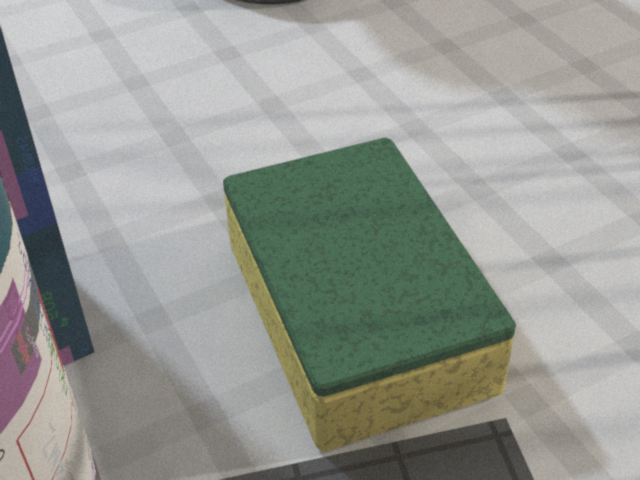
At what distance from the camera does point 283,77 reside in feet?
1.538

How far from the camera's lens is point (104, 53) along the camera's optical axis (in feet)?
1.598

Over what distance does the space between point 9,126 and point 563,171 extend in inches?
9.39

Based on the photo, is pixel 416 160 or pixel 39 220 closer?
pixel 39 220

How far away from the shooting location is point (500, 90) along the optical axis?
45.8 cm

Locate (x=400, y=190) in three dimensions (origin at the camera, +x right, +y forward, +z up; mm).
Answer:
(29, 353, 18)

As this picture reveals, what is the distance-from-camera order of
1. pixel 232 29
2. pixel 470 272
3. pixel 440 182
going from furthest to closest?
pixel 232 29 → pixel 440 182 → pixel 470 272

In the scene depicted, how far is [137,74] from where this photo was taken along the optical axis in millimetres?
473

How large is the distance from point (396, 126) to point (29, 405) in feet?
0.927

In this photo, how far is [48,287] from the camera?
1.040ft

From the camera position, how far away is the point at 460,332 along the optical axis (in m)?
0.305

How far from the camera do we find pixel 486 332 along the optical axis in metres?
0.304

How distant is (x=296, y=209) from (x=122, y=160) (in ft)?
0.374

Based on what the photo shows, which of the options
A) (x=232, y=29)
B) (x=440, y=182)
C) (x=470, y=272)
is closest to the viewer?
(x=470, y=272)

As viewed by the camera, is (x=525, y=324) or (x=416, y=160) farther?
(x=416, y=160)

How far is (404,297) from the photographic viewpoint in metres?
0.316

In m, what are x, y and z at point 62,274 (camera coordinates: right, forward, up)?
(-0.084, 0.317, -0.011)

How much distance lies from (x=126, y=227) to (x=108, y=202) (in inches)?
0.72

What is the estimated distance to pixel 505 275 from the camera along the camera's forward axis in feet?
1.219

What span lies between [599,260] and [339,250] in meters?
0.111

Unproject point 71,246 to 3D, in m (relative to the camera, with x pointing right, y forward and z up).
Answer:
(-0.100, 0.388, -0.003)

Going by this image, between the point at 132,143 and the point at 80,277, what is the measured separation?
3.27 inches
